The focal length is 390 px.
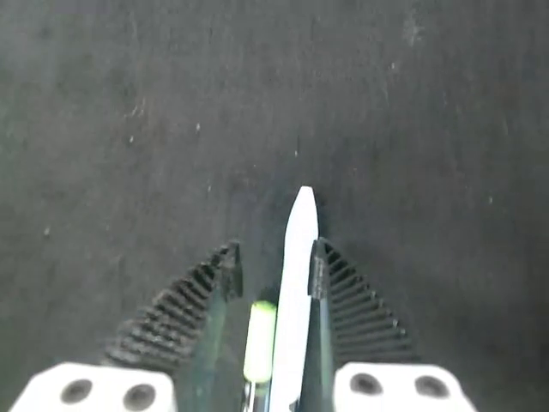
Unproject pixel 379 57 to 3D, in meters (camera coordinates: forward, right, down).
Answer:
(0.128, 0.036, -0.047)

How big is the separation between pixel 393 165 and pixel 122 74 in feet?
0.321

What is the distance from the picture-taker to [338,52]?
5.05 inches

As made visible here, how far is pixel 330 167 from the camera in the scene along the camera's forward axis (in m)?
0.134

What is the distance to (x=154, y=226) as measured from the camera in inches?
5.59

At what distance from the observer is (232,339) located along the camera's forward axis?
5.76 inches

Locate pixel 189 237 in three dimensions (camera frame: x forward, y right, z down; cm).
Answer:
(14.2, -2.9, 1.3)

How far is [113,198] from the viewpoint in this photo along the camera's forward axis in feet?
0.465

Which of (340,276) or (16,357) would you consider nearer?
(340,276)

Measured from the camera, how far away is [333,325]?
9.2 cm

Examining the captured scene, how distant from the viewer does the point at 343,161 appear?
133 mm

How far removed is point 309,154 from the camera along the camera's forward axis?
134 mm

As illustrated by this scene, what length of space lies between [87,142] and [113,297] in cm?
5.8

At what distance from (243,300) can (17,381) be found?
0.098 m

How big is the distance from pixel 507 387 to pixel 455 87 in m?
0.108

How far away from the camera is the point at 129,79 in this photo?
0.443 ft

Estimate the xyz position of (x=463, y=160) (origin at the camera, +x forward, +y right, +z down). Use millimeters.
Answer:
(130, 65, -14)

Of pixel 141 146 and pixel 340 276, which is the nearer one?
pixel 340 276

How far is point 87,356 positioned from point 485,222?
0.153 meters

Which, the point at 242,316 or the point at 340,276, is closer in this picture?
the point at 340,276

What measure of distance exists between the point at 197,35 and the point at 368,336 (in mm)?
106
